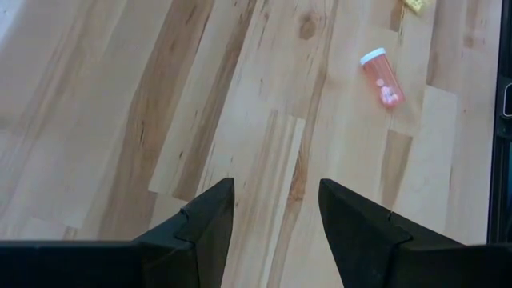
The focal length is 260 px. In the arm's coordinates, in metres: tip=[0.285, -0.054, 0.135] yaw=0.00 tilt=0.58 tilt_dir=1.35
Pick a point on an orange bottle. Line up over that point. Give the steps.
Orange bottle: pixel (376, 65)
Spot straight below the gripper: (246, 198)
Error right in the picture ≈ 0.153 m
Error up in the picture ≈ 0.155 m
Picture right, in the arm's axes = (cos(yaw), sin(yaw)) = (cos(0.00), sin(0.00)) = (1.000, 0.000)
Picture up, in the arm's axes = (-sin(yaw), cos(yaw)) = (0.000, 1.000)
Move = error right × picture right + error up × picture up = 0.153 × (1.000, 0.000) + 0.155 × (0.000, 1.000) = (0.153, 0.155) m
Target = tip + move = (0.285, -0.054) + (0.153, 0.155) = (0.438, 0.101) m
Length of the move = √(0.153² + 0.155²) = 0.218 m
Lined up before moving (within 0.02 m)? 0.218 ≥ 0.02, so no
